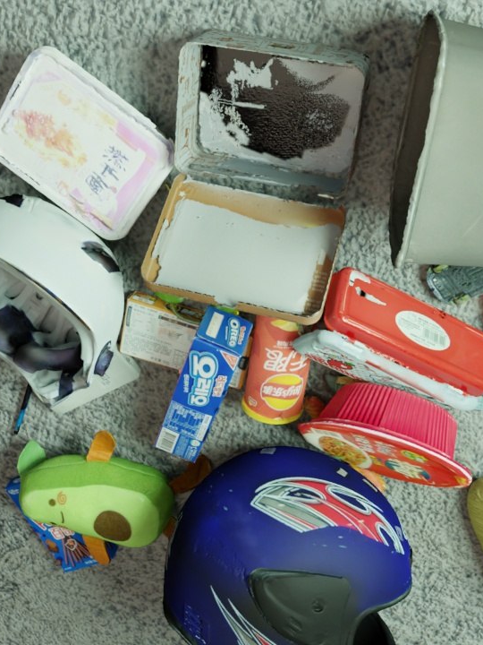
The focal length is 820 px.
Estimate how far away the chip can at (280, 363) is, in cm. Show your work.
Opposite edges: (286, 319), (269, 424)
Real span across the line of sight ~ 11.6 cm
Span in the image = sqrt((286 - 269)**2 + (424 - 319)**2) = 106 px
Depth = focal length * real span / span in the image = 820 * 11.6 / 106 = 89.7 cm
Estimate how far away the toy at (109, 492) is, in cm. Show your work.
Opposite edges: (9, 494), (211, 465)
Real span across the line of sight ~ 25.9 cm
Span in the image = sqrt((211 - 9)**2 + (494 - 465)**2) = 204 px
Depth = focal length * real span / span in the image = 820 * 25.9 / 204 = 104.1 cm
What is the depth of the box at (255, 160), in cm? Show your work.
Opposite edges: (289, 40), (240, 311)
Real span across the line of sight ~ 26.5 cm
Span in the image = sqrt((289 - 240)**2 + (311 - 40)**2) = 275 px
Depth = focal length * real span / span in the image = 820 * 26.5 / 275 = 79.0 cm
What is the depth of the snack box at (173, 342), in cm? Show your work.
Opposite edges: (123, 322), (245, 359)
Real span across the line of sight ~ 14.9 cm
Span in the image = sqrt((245 - 123)**2 + (359 - 322)**2) = 127 px
Depth = focal length * real span / span in the image = 820 * 14.9 / 127 = 96.2 cm
